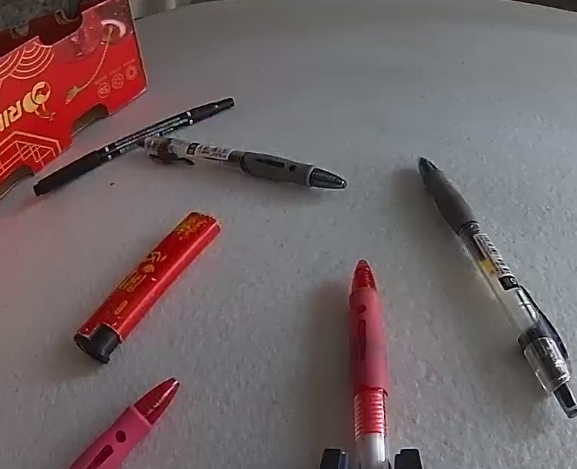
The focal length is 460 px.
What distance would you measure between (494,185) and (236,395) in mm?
155

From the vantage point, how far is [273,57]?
1.241ft

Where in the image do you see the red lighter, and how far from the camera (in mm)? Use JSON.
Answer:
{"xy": [149, 286], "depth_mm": 173}

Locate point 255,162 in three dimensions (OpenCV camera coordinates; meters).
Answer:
(-0.017, -0.036, 0.227)

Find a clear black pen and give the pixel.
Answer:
(491,278)

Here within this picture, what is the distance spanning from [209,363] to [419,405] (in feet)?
0.237

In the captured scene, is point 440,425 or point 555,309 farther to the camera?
point 555,309

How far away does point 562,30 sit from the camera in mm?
427

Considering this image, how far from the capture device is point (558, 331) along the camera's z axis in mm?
140

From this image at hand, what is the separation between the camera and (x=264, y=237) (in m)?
0.197

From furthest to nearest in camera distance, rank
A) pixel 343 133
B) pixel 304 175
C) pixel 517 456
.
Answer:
pixel 343 133 > pixel 304 175 > pixel 517 456

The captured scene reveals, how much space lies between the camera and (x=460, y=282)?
0.164 metres

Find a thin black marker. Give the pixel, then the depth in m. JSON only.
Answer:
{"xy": [133, 142], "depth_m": 0.278}

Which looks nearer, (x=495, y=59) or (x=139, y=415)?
(x=139, y=415)

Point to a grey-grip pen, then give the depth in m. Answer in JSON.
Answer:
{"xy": [249, 163], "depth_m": 0.229}

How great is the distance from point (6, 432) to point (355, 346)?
0.138m

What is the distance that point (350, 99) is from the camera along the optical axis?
29.2 cm

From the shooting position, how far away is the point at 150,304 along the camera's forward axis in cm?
17.2

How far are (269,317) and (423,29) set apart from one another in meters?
0.370

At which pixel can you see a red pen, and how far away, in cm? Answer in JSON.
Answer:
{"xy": [370, 352], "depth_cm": 13.6}

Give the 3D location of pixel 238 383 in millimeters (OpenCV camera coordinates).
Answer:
(-17, 48, 144)

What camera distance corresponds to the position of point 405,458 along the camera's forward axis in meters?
0.100
